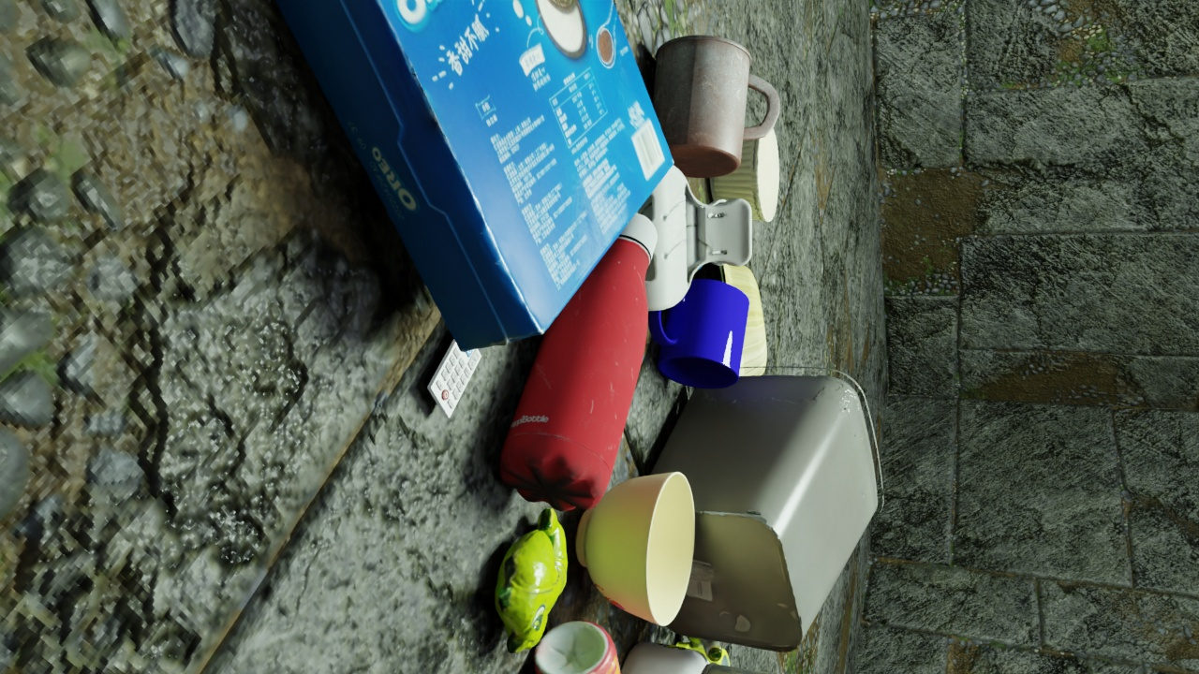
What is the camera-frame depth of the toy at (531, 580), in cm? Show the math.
Edges: (560, 524), (507, 646)
Actual size parallel to the image plane ≈ 9.1 cm
Size in pixels = √((560 − 507)² + (646 − 524)²) = 133 px
Focal length ≈ 860 px
Depth = focal length × actual size / size in pixels = 860 × 9.1 / 133 = 58.8 cm
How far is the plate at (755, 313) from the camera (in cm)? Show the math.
Edges: (738, 265), (757, 375)
Actual size parallel to the image plane ≈ 12.9 cm
Size in pixels = √((757 − 738)² + (375 − 265)²) = 112 px
Depth = focal length × actual size / size in pixels = 860 × 12.9 / 112 = 99.1 cm
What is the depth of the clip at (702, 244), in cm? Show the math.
Edges: (671, 167), (670, 307)
Actual size parallel to the image plane ≈ 12.1 cm
Size in pixels = √((671 − 670)² + (307 − 167)²) = 140 px
Depth = focal length × actual size / size in pixels = 860 × 12.1 / 140 = 74.3 cm
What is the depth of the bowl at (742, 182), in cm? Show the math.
Edges: (770, 131), (769, 222)
Actual size parallel to the image plane ≈ 10.8 cm
Size in pixels = √((770 − 769)² + (222 − 131)²) = 91 px
Depth = focal length × actual size / size in pixels = 860 × 10.8 / 91 = 102.1 cm
